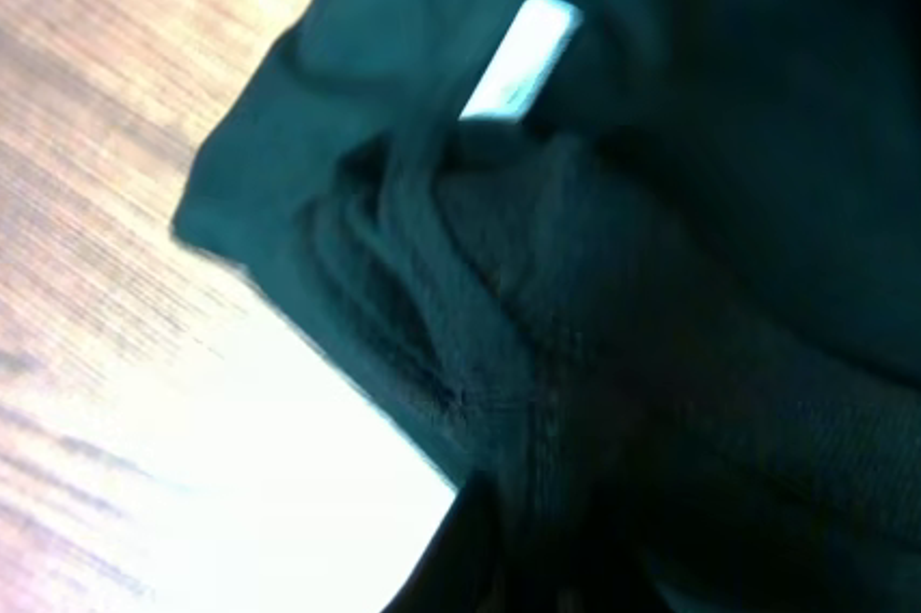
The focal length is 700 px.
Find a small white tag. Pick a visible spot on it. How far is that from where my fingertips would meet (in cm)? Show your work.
Where the fingertips would meet: at (527, 491), depth: about 9.5 cm
Small white tag: at (546, 20), depth: about 14.9 cm
Ahead = object depth - fingertip depth = 14.9 - 9.5 = 5.4 cm
Right of the fingertips: about 0.4 cm
Down from the fingertips: about -8.0 cm
Distance = sqrt(ahead^2 + right^2 + down^2) = sqrt(5.4^2 + 0.4^2 + (-8.0)^2) = 9.7 cm
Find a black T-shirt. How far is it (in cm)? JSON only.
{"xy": [781, 311], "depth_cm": 15.2}
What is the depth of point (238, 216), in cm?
17.0
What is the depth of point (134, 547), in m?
0.220
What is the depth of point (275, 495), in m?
0.204
